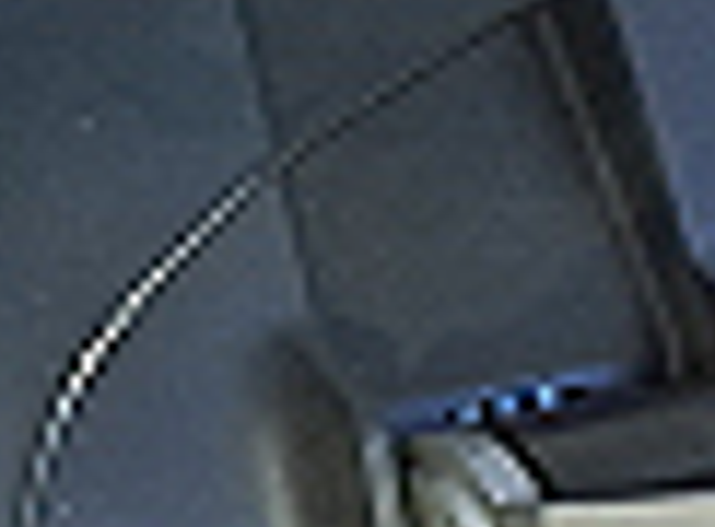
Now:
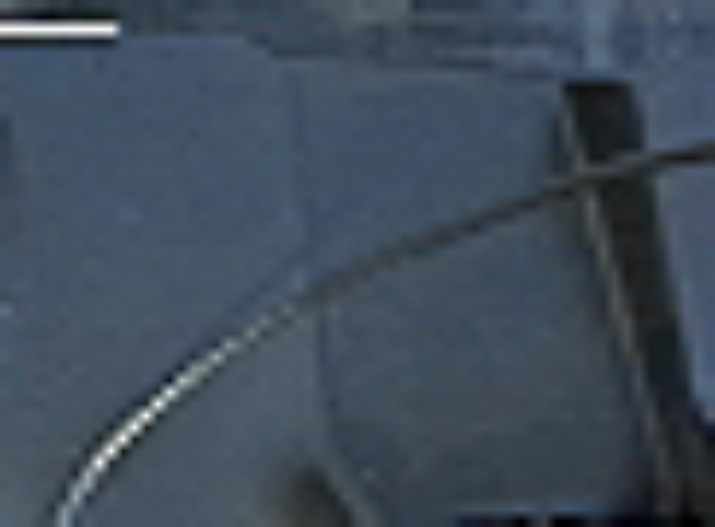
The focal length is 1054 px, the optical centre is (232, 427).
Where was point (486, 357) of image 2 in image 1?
[471, 235]
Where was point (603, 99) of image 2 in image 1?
out of view
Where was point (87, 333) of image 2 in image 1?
[56, 251]
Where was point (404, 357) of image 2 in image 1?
[386, 244]
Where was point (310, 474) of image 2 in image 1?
[299, 365]
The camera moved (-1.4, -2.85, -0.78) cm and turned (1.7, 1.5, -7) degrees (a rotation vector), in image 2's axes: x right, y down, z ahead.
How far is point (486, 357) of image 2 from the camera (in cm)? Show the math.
Same point in image 1: (471, 235)
Lens distortion: small
Without the rotation = (471, 235) rotated by (-1.7, -1.5, 7) degrees = (461, 297)
Disparity in y = 297 - 357 = -60 px
Pixels from centre = 297 - 427 = -130 px
Depth = (focal length * move down - pixels from centre * move ahead) / disparity = (1054 * (-2.85) - (-130) * (-0.78)) / (-60) = (-3003.9 - 101.4) / (-60) = -3105.3 / (-60) = 51.8 cm
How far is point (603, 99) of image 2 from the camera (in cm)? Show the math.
Same point in image 1: out of view, so can't triangulate
Depth ~ 55.2 cm
